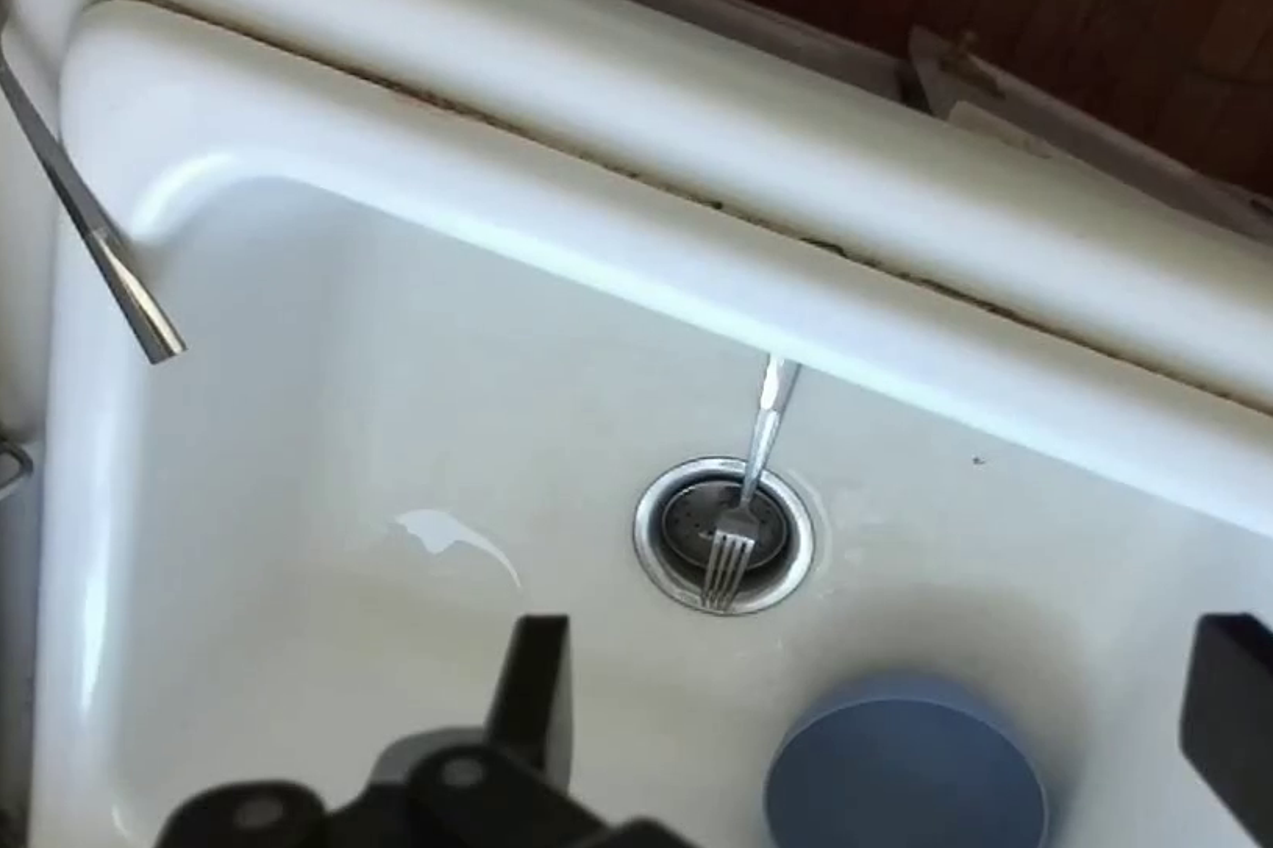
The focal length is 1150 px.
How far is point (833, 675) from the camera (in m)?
0.774
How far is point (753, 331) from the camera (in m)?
0.440
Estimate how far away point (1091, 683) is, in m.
0.718
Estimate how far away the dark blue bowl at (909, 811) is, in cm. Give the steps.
Physical size ≈ 17.2 cm
Opposite edges: (764, 788), (1045, 788)
Apparent size = 1045 − 764 = 281 px
Distance from the camera = focal length × physical size / apparent size = 1150 × 17.2 / 281 = 70.4 cm
